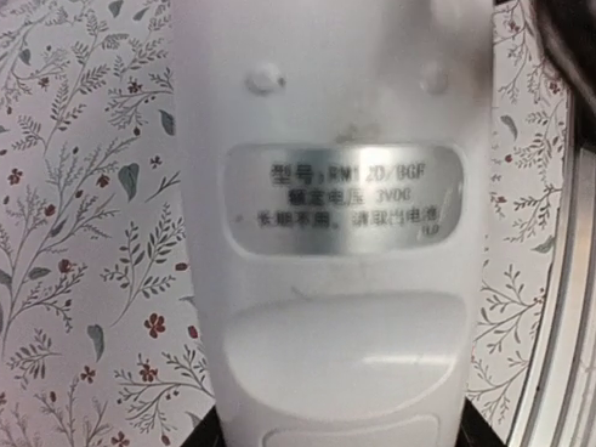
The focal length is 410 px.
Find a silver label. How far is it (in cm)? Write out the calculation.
Pixel: (365, 198)
Opposite edges: (226, 200), (461, 200)
Size in the image = 461 - 226 = 235 px
True size ≈ 3.1 cm
Distance from the camera = focal length * true size / size in the image = 410 * 3.1 / 235 = 5.4 cm
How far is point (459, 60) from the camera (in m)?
0.051
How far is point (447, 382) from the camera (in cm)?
6.0
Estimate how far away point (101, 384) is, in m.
0.247
